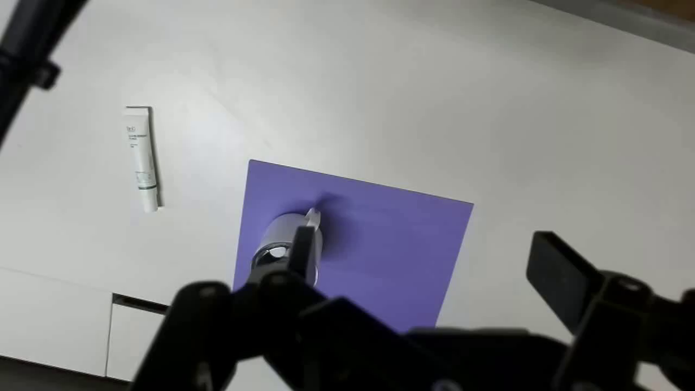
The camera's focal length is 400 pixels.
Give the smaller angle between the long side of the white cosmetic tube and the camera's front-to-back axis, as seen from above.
Approximately 0°
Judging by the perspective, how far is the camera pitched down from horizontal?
Approximately 70°
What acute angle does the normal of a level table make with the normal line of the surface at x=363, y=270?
Approximately 0°
